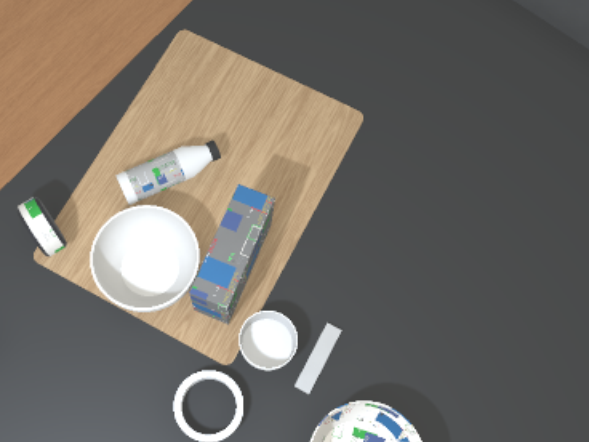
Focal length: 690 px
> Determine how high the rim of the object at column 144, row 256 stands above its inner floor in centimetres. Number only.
6.0
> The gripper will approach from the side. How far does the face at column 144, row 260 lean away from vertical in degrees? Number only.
90
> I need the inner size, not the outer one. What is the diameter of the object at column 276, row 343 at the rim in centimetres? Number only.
7.8
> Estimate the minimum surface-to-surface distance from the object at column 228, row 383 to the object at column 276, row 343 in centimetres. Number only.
3.2
